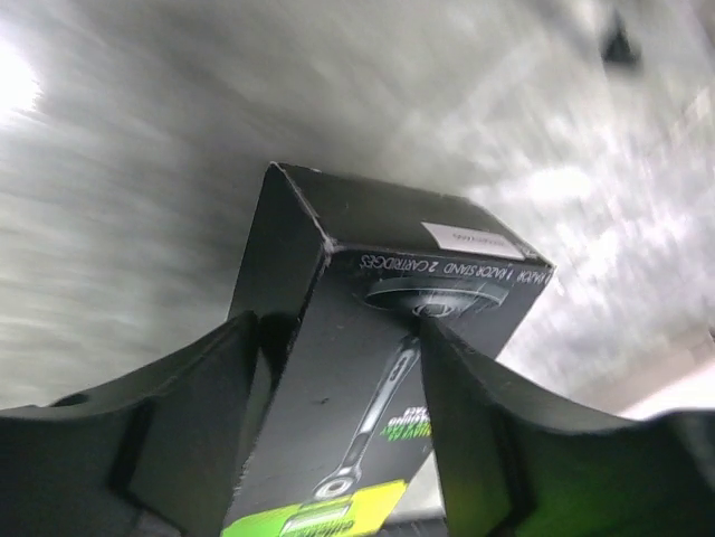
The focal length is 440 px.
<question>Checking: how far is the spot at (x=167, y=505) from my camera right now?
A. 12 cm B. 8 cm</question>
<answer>B. 8 cm</answer>
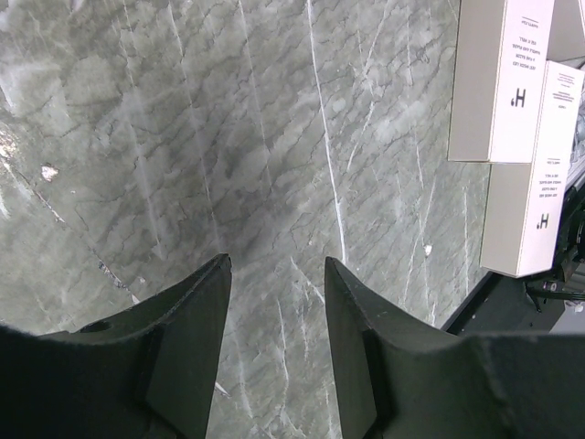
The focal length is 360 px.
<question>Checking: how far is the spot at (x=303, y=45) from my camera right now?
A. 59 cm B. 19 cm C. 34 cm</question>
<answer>B. 19 cm</answer>
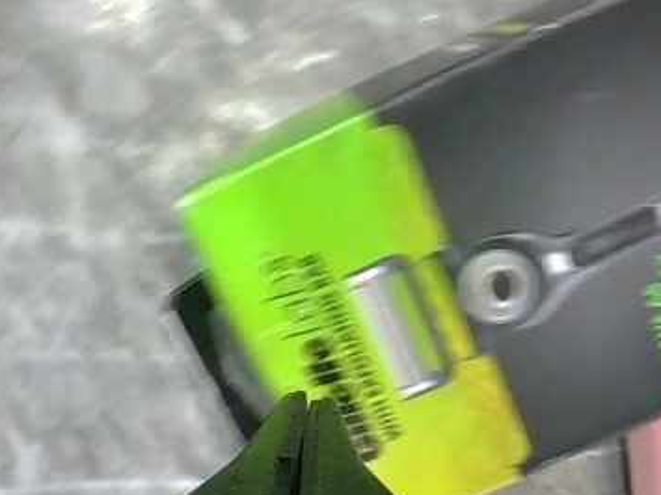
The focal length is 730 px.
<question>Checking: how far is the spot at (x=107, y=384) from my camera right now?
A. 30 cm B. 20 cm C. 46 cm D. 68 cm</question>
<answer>B. 20 cm</answer>
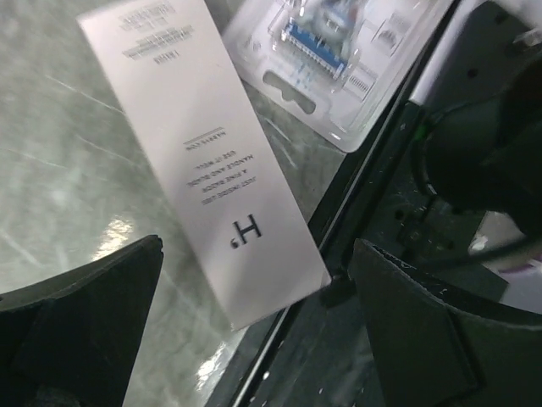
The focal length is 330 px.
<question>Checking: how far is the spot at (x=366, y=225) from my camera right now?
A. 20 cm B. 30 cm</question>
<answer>A. 20 cm</answer>
